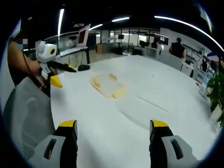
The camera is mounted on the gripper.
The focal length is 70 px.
The Euclidean distance from pixel (97, 88) to the container at (107, 85) measures 0.06 m.
The vector from pixel (152, 114) to pixel (71, 94) has a length of 0.34 m.
The estimated depth of the container at (107, 85) from the camera is 0.36 m.
Relative to the camera, pixel (109, 54) sits at a depth of 4.50 m.
For pixel (91, 31) versus pixel (71, 94), the deeper object is pixel (91, 31).
Relative to pixel (152, 114), pixel (97, 88) is further back by 0.10 m.
